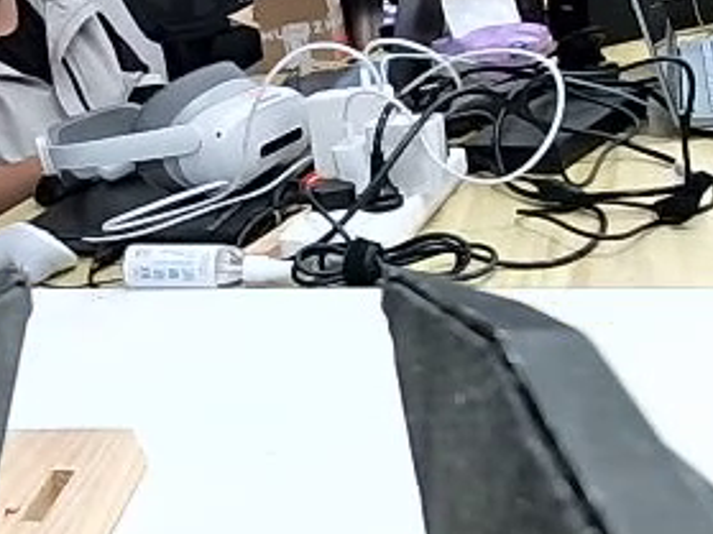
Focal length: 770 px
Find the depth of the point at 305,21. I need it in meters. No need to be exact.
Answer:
1.44
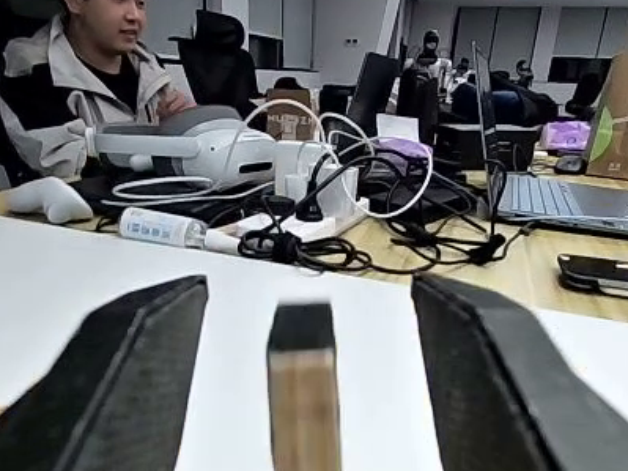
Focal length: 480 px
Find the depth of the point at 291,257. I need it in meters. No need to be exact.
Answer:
0.50
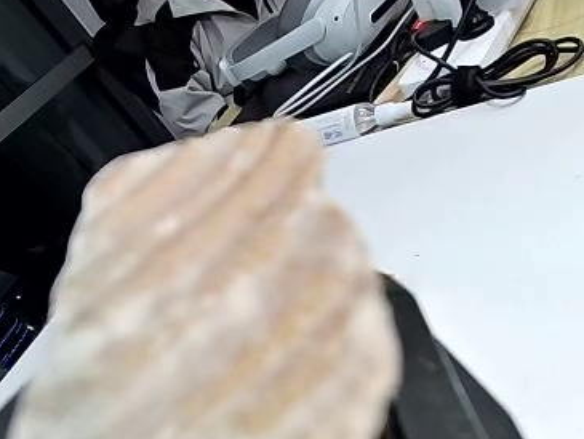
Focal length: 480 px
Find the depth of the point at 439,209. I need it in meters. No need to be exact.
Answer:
0.38
